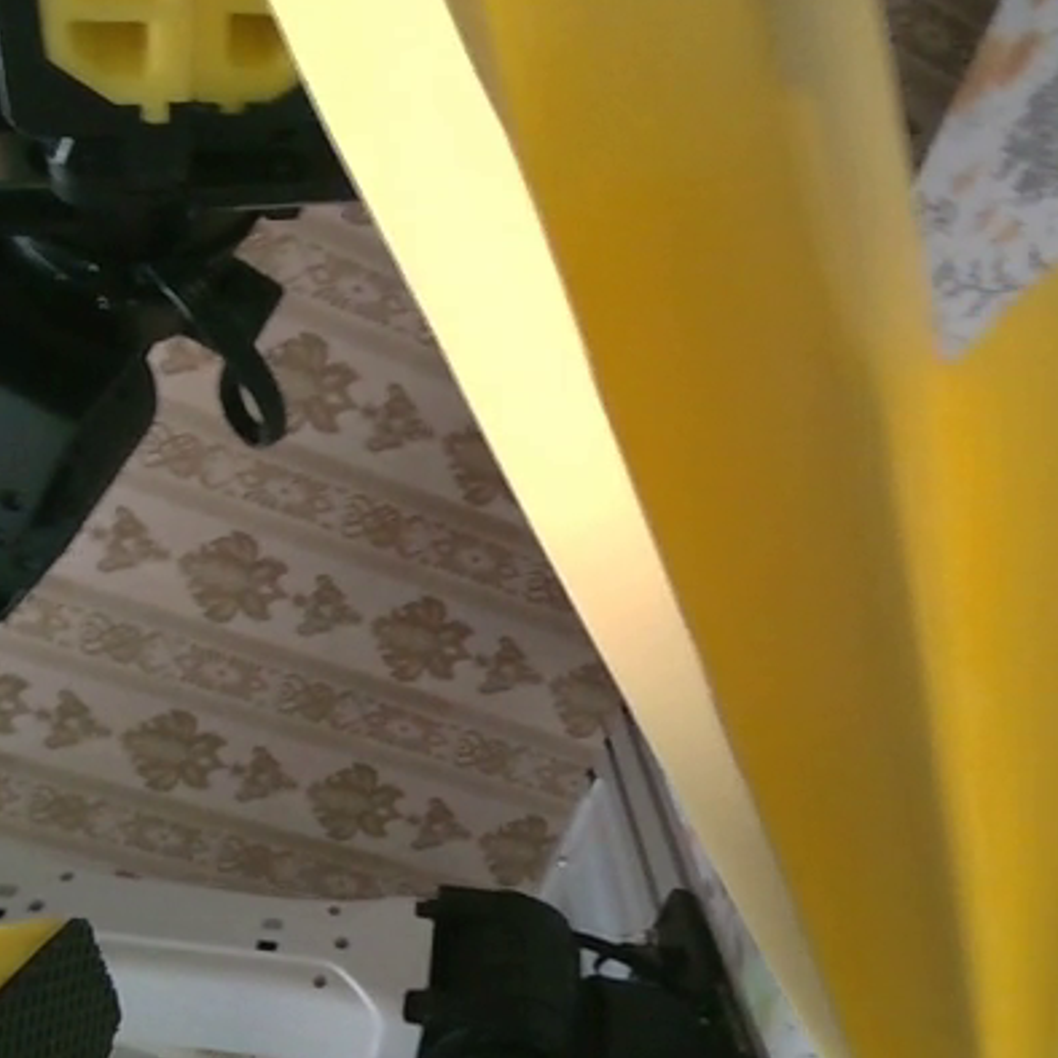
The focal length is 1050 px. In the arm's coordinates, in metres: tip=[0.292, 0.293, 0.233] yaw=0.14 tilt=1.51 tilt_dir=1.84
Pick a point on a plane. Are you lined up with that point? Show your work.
Plane: at (804, 457)
Going straight down, the gripper lands: right of the picture
Offset right in the picture ≈ 0.047 m (as if seen from straight overhead; perspective puts the point's pixel left of the landing spot)
Offset up in the picture ≈ 0.006 m
Picture right, in the arm's axes = (cos(yaw), sin(yaw)) = (cos(0.14), sin(0.14)) = (0.990, 0.140)
Picture up, in the arm's axes = (-sin(yaw), cos(yaw)) = (-0.140, 0.990)
Move = offset right * picture right + offset up * picture up = 0.047 * (0.990, 0.140) + 0.006 * (-0.140, 0.990) = (0.046, 0.013) m
Goal = tip + move = (0.292, 0.293) + (0.046, 0.013) = (0.338, 0.306) m
Distance to move = sqrt(0.046^2 + 0.013^2) = 0.048 m
Lined up (within 0.02 m)? 0.048 >= 0.02, so no
